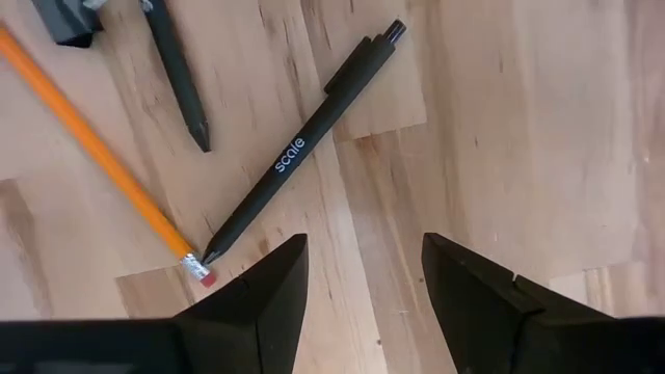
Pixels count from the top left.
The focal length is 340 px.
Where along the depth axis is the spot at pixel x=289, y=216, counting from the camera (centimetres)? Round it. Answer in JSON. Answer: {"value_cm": 16}
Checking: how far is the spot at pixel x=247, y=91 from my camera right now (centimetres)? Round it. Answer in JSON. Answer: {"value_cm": 15}
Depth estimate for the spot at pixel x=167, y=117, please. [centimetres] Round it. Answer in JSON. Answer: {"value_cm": 16}
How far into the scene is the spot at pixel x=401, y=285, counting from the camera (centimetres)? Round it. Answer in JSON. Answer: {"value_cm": 17}
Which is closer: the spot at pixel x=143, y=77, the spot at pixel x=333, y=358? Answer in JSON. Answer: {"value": "spot at pixel x=143, y=77"}
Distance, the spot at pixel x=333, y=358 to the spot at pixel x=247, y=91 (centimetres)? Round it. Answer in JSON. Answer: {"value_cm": 14}
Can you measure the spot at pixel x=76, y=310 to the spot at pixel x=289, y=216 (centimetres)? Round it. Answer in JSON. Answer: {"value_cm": 13}
